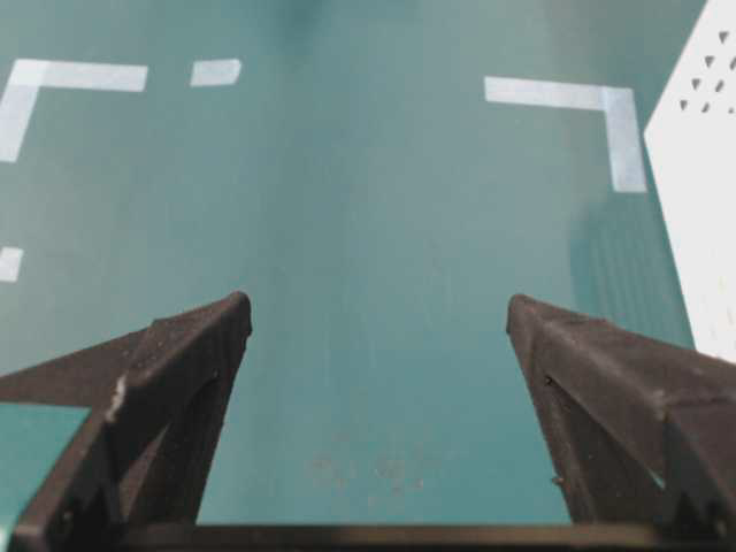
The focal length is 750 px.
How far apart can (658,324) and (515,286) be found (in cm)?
7.3

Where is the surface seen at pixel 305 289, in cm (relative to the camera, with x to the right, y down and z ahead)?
(-2.9, 0.1, 36.6)

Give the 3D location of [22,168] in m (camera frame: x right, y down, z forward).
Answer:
(-0.177, -0.062, 0.387)

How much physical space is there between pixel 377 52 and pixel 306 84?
1.90 inches

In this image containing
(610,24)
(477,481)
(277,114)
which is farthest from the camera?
(610,24)

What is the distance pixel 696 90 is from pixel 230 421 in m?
0.291

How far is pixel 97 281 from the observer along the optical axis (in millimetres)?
361

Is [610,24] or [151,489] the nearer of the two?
[151,489]

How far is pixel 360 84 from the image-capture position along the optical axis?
425 mm

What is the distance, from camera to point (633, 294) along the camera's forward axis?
0.377 m

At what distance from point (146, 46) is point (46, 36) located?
57 mm

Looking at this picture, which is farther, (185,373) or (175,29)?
(175,29)

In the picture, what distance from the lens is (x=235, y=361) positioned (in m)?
0.144

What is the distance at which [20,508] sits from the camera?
79 mm

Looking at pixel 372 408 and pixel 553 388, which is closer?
pixel 553 388

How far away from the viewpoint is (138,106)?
0.409 m

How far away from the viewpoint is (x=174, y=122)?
1.330ft

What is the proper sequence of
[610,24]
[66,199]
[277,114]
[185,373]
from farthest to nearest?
[610,24]
[277,114]
[66,199]
[185,373]

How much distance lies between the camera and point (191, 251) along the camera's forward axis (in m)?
0.371

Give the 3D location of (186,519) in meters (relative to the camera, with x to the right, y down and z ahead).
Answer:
(-0.028, 0.037, 0.118)

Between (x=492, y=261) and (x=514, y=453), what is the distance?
0.321 feet

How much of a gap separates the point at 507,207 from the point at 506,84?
8.4 centimetres

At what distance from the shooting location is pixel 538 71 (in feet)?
1.435
